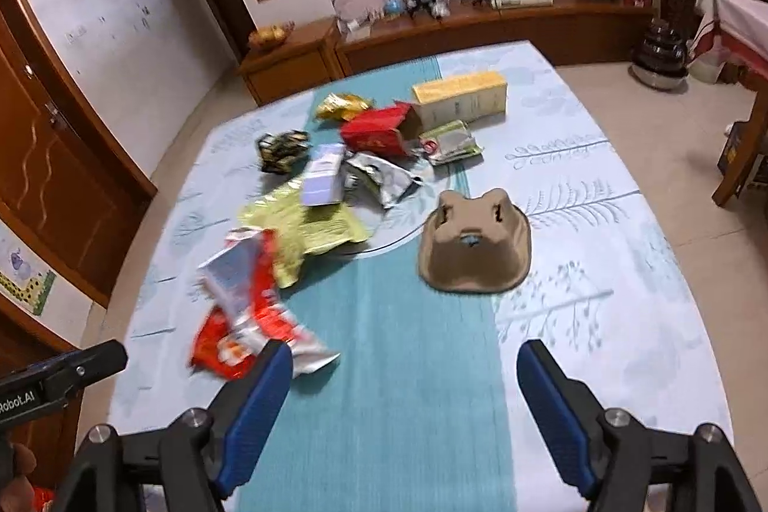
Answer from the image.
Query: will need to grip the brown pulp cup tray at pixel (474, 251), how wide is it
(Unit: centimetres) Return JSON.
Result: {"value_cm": 10.1}
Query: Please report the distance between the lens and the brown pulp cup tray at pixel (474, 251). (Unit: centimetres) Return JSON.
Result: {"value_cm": 28.8}
